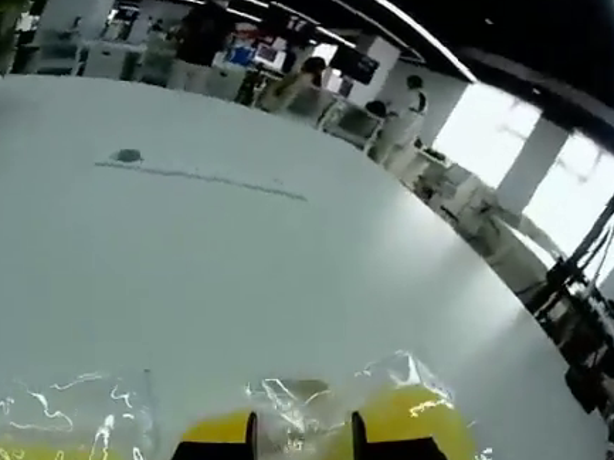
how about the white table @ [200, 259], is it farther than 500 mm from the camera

nope

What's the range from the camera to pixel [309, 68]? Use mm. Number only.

2308

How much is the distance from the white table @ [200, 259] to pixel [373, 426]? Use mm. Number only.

179

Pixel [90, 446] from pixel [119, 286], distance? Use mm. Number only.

106

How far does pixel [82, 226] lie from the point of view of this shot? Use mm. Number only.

191

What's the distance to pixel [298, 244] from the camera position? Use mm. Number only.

302

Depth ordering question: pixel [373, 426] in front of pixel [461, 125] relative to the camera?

yep

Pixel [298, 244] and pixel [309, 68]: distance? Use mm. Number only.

2446

